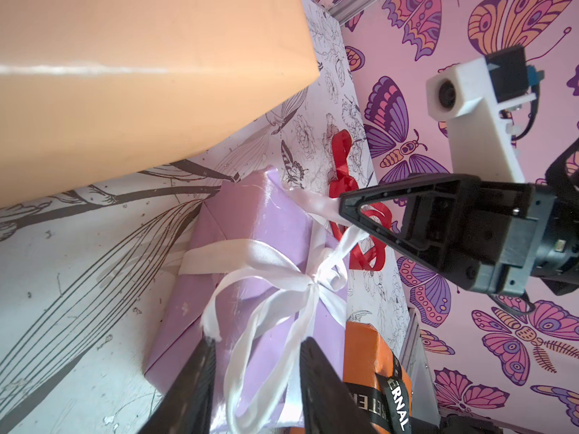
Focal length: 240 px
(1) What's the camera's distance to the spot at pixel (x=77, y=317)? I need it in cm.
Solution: Approximately 12.8 cm.
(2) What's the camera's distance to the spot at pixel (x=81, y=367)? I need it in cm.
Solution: Approximately 12.6 cm.
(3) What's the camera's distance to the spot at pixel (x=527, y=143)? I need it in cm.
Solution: Approximately 50.7 cm.
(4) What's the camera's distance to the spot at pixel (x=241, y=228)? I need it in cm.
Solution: Approximately 15.4 cm.
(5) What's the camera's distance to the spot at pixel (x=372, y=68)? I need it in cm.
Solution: Approximately 60.3 cm.
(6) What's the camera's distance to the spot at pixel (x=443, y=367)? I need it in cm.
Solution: Approximately 69.4 cm.
